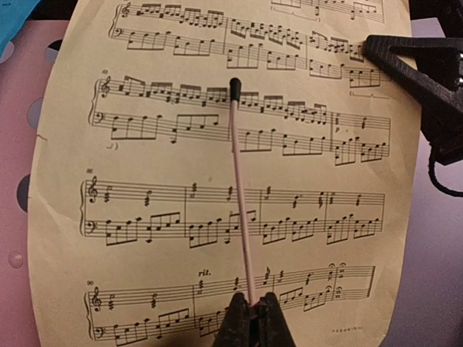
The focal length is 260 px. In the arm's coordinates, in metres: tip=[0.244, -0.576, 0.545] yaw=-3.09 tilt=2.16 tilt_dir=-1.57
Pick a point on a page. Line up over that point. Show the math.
Page: pixel (136, 258)
Where the gripper would land: (254, 304)
Error right in the image ≈ -0.054 m
Error up in the image ≈ 0.013 m
Image right, in the arm's axes = (cos(yaw), sin(yaw)) = (cos(-3.09), sin(-3.09)) = (-0.999, -0.052)
Image up, in the arm's axes = (-sin(yaw), cos(yaw)) = (0.052, -0.999)
Move = error right · image right + error up · image up = -0.054 · (-0.999, -0.052) + 0.013 · (0.052, -0.999) = (0.055, -0.010) m
Goal = tip + move = (0.244, -0.576) + (0.055, -0.010) = (0.299, -0.586) m
Distance to move = √(0.055² + (-0.010)²) = 0.056 m
Lined up before the move (within 0.02 m)? 0.056 ≥ 0.02, so no
